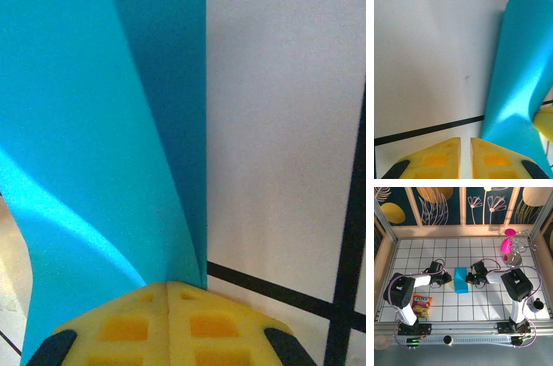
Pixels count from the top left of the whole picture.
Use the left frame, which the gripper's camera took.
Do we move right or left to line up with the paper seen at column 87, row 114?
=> left
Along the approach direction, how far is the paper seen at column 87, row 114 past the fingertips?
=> roughly 1.3 cm
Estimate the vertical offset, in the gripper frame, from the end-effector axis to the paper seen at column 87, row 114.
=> up 5.3 cm
